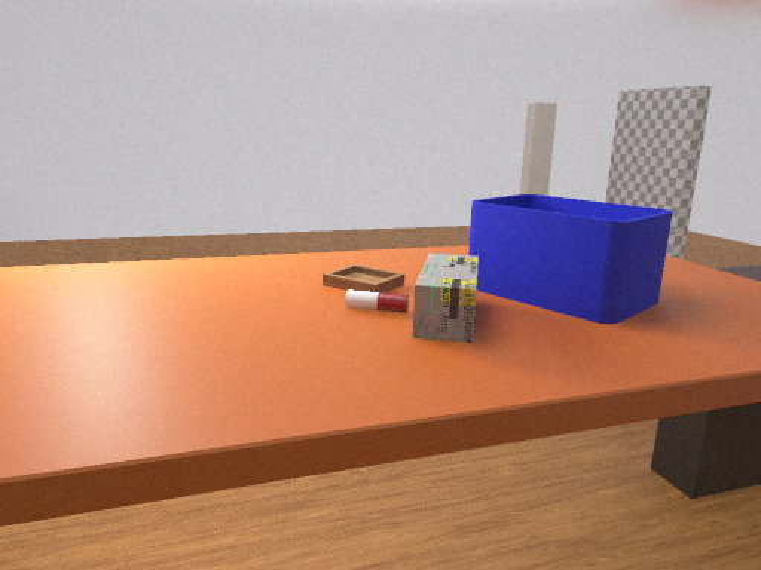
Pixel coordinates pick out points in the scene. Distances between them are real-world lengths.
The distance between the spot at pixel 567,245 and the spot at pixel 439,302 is 17 cm.
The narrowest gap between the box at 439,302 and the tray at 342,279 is 5 cm.
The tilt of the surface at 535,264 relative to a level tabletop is 90 degrees.
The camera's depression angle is 16 degrees.
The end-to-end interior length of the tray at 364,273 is 6 cm.
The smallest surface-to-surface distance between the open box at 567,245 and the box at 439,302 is 3 cm.
